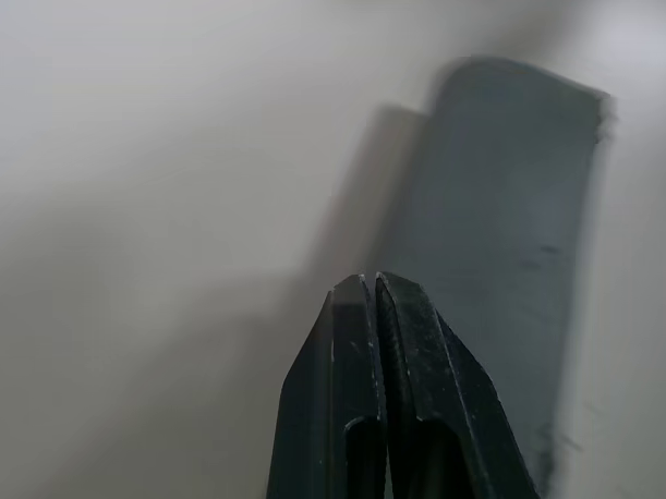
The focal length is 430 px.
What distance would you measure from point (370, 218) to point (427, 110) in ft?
0.17

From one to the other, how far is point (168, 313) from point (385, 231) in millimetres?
70

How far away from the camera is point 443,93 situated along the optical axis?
6.58 inches

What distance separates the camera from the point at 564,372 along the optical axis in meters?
0.12

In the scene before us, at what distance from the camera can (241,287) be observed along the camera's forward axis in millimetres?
126

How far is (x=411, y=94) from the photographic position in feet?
0.55

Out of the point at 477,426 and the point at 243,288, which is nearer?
the point at 477,426

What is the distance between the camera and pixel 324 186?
14.6 cm

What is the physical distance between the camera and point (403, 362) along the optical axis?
6.4 cm

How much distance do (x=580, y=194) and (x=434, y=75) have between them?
0.236 ft

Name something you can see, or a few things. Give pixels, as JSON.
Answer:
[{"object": "case", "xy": [506, 205]}]

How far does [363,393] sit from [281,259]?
7.7cm

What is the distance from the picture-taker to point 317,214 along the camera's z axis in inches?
5.57

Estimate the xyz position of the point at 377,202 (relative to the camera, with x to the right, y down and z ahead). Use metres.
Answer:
(0.015, -0.016, 0.146)

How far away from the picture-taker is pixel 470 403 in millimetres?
61

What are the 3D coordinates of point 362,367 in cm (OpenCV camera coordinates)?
(0.4, 1.8, 6.4)
